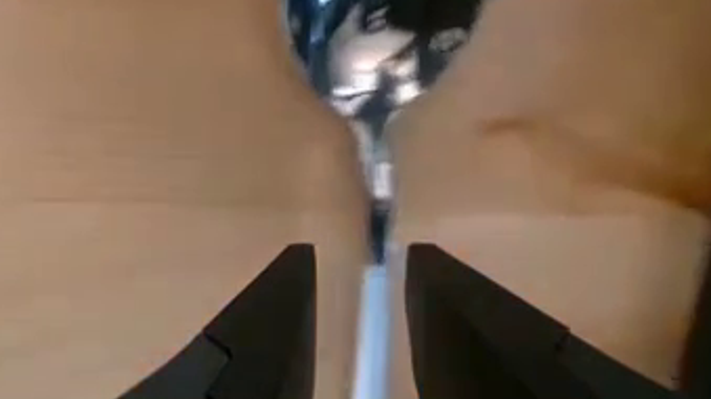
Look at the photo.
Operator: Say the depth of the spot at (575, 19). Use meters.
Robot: Somewhere near 0.122 meters.
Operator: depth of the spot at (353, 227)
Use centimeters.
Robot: 12.2 centimeters.
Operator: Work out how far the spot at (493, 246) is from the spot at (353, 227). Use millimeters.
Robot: They're about 28 millimeters apart.
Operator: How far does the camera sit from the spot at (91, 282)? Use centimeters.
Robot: The depth is 11.1 centimeters.
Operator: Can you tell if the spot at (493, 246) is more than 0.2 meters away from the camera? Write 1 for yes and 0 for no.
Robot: 0
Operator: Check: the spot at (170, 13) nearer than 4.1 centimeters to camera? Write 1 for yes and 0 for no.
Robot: 0
